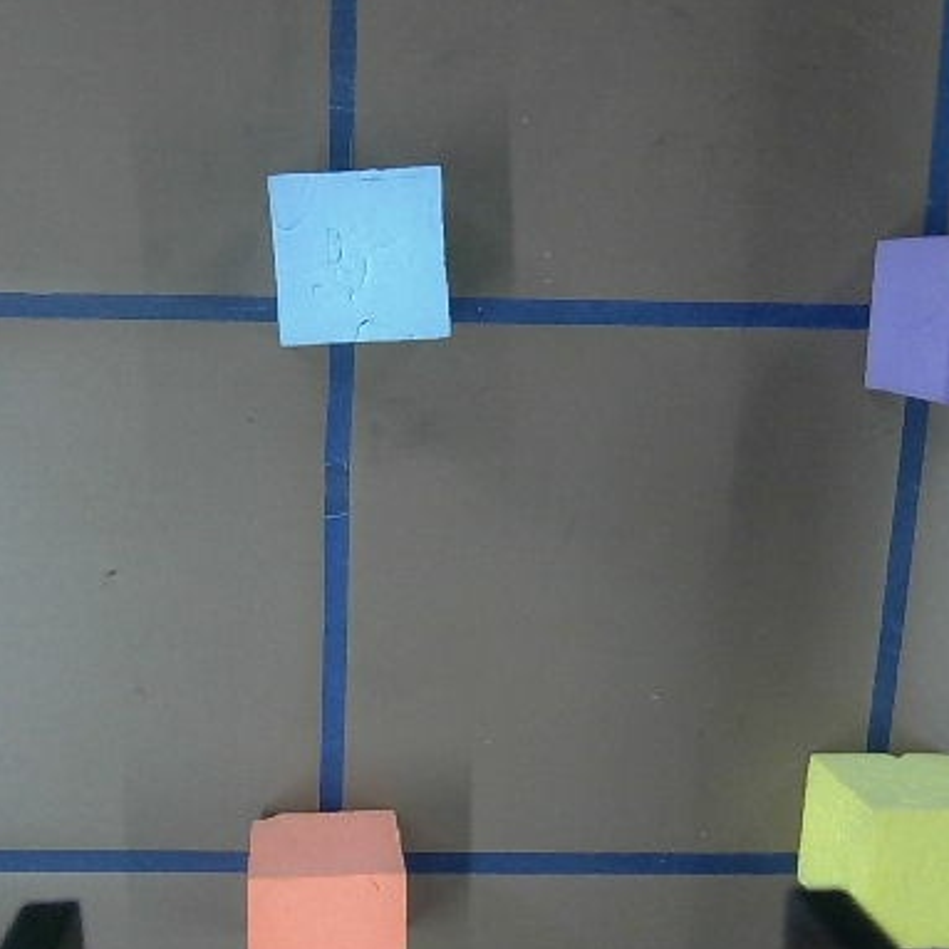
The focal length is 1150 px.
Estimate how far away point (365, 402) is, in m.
0.468
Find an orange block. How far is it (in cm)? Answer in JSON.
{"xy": [330, 910], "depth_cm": 44.4}
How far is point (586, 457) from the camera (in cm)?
47.4
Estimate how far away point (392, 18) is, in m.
0.441
